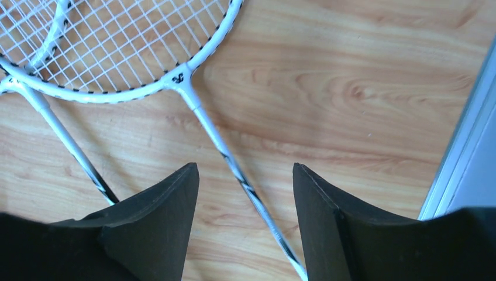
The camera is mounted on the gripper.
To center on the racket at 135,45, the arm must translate left.
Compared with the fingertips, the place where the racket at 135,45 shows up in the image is higher.
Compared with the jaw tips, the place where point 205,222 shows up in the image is lower.
